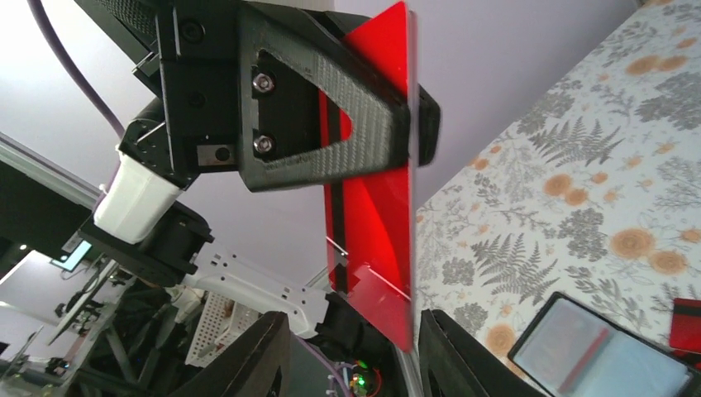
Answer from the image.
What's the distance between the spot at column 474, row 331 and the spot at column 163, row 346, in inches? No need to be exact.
121 inches.
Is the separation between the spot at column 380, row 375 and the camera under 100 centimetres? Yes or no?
Yes.
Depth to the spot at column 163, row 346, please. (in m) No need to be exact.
2.85 metres.
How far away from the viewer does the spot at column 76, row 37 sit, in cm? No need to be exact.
58 centimetres.
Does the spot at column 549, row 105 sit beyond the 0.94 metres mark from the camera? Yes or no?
No.
